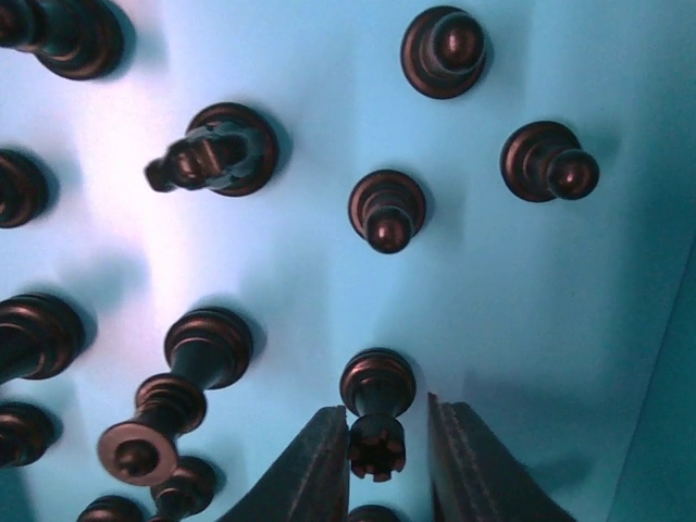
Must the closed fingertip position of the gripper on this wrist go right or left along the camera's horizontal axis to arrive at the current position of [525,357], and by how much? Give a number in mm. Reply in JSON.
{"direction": "right", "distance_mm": 31}

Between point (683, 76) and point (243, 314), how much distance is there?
4.04 inches

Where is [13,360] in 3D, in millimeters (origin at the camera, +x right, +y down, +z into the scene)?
(-66, 20, 97)

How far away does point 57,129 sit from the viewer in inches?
3.82

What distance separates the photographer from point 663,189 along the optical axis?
3.58 inches

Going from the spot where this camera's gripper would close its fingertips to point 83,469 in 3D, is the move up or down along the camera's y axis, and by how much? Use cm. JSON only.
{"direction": "down", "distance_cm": 1.8}

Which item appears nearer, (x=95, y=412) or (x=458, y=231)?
(x=458, y=231)

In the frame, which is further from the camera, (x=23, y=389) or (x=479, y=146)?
(x=23, y=389)

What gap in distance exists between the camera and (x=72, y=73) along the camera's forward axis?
0.288ft

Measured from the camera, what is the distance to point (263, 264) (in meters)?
0.103

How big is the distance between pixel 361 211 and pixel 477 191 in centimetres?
2.5

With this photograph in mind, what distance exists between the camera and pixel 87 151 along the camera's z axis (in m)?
0.098

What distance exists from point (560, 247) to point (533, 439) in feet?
0.166

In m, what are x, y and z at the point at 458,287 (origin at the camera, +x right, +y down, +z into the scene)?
(0.025, 0.006, 0.102)

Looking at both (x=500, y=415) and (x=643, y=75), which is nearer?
(x=643, y=75)

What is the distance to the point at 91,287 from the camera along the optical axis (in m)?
0.108

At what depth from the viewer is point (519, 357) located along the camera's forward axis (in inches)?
4.17

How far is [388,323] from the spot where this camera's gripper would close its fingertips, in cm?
2.3

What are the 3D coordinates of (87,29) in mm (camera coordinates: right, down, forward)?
(-44, -40, 84)

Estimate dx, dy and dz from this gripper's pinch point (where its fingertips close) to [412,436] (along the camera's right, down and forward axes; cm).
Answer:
(0.6, 0.9, 2.0)

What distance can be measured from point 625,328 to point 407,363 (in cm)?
5.1

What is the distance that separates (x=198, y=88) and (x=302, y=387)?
6.9 cm

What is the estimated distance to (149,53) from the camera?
91mm

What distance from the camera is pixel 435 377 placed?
0.358 ft

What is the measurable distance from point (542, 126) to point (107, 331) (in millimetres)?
104
